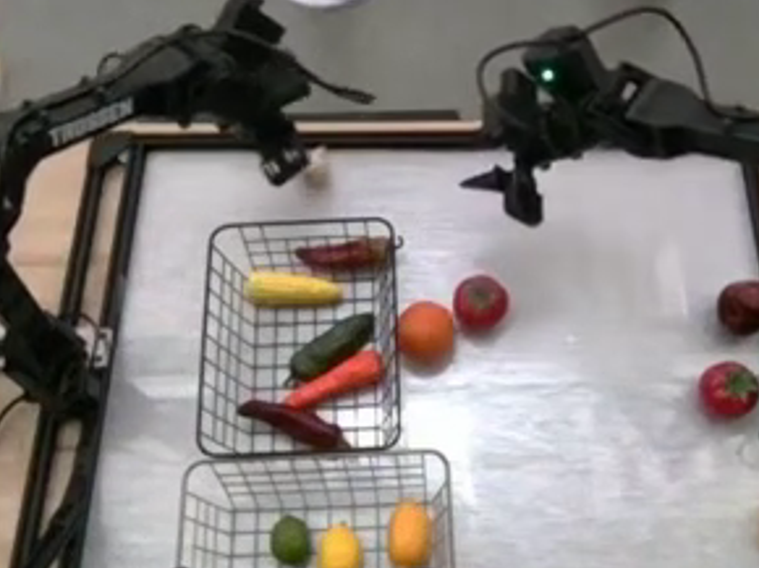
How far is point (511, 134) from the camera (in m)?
0.87
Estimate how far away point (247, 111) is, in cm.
93.9
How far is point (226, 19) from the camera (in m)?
0.87
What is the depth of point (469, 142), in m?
1.00
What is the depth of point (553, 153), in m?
0.91
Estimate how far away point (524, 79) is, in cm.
96.5
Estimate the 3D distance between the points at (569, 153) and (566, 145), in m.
0.01
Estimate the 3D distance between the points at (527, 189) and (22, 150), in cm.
49.7
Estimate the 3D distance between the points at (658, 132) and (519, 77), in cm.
21.4
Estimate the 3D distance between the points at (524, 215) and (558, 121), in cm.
10.7
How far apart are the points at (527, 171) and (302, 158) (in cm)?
25.9
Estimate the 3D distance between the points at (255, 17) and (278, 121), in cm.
14.7
